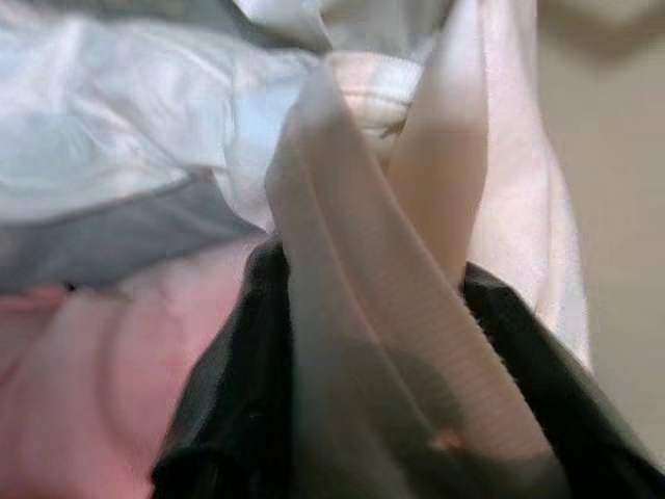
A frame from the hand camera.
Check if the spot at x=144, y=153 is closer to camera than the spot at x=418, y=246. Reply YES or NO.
NO
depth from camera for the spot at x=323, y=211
around 2.8 inches
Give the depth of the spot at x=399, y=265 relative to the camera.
around 2.5 inches
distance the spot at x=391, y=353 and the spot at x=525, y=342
around 0.8 inches
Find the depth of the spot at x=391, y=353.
around 2.4 inches
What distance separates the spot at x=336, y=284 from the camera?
around 2.6 inches
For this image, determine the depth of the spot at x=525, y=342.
around 2.5 inches
